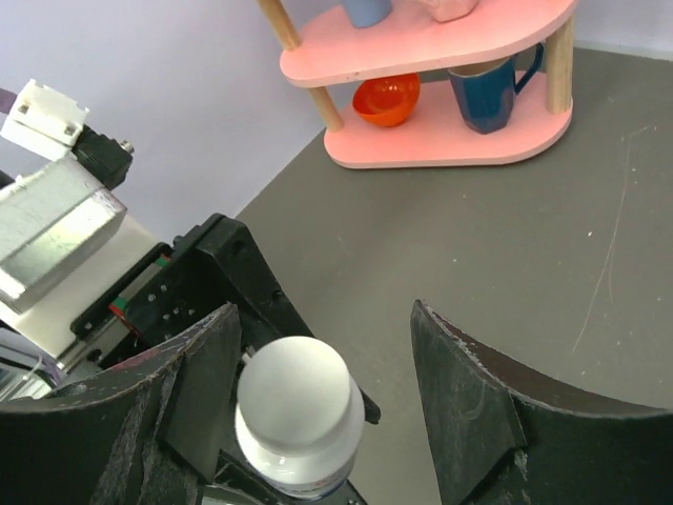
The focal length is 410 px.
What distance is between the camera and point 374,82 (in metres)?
0.68

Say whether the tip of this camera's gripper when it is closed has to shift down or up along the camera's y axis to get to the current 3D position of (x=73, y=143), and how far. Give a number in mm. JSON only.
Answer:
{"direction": "up", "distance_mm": 56}

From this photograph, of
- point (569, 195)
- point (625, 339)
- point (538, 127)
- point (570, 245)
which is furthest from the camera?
point (538, 127)

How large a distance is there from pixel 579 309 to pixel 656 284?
0.261 feet

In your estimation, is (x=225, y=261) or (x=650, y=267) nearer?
(x=225, y=261)

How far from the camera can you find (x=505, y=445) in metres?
0.07

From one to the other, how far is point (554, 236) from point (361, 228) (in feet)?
0.88

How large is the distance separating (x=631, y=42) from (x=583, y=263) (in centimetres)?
39.9

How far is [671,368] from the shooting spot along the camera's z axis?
0.39m

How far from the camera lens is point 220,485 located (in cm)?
16.5

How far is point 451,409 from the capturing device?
0.327 ft

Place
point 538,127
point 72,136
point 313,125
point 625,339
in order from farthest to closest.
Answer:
1. point 313,125
2. point 538,127
3. point 625,339
4. point 72,136

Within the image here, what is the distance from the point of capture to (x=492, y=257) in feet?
1.73

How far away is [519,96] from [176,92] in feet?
1.76

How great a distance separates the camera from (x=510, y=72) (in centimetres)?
52.1

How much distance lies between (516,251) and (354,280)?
0.720ft

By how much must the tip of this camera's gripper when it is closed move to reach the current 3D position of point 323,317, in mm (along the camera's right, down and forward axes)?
(-15, 66, 436)

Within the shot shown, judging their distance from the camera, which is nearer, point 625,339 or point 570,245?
point 625,339

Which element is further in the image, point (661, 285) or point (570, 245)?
point (570, 245)

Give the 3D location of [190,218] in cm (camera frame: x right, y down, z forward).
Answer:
(-27.6, -7.2, 78.1)

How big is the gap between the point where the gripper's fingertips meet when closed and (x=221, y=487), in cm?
8.7

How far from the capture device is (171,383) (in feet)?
0.27

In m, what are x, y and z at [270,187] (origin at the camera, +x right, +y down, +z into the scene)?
(-0.125, -0.130, 0.789)

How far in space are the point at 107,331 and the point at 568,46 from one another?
0.57m

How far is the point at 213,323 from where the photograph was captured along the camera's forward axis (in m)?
0.12

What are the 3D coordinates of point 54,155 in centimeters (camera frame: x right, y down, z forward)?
(-9.1, -3.2, 13.1)

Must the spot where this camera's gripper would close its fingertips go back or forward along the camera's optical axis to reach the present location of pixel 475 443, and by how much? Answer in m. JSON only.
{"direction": "back", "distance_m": 0.065}
